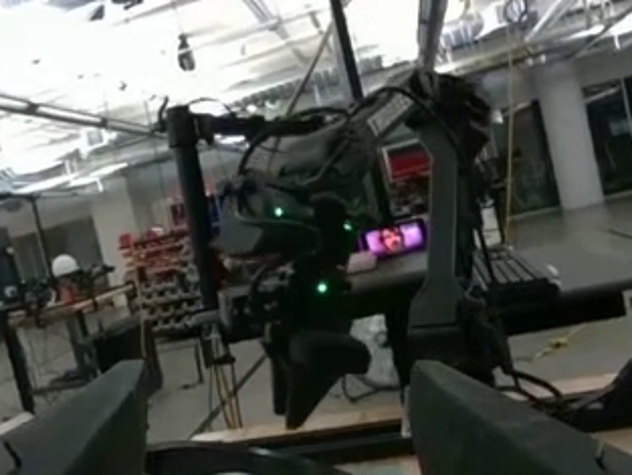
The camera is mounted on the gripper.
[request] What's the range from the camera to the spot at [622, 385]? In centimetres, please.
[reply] The spot at [622, 385] has a depth from the camera of 74.8 centimetres.
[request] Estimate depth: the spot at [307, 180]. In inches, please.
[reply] In camera coordinates, the spot at [307, 180] has a depth of 22.0 inches.
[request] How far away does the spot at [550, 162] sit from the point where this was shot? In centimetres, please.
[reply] Measured from the camera, the spot at [550, 162] is 510.7 centimetres away.
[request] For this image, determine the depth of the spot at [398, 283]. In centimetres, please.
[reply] Along the camera's viewing axis, the spot at [398, 283] is 126.8 centimetres out.
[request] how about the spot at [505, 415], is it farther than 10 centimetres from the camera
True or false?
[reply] false
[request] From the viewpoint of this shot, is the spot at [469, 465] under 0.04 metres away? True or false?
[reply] false
